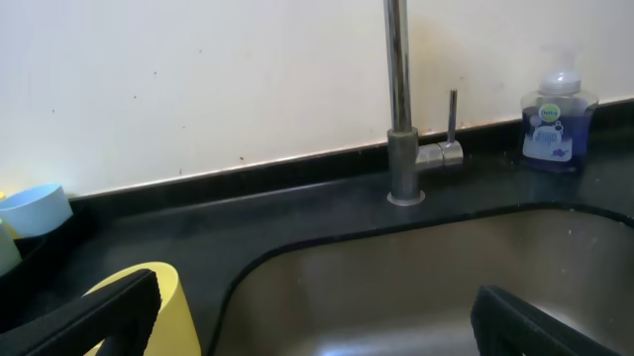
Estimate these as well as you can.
Find which of the faucet at (398, 99) and the soap bottle at (558, 125) is closer to the robot's fingertips.
That's the faucet.
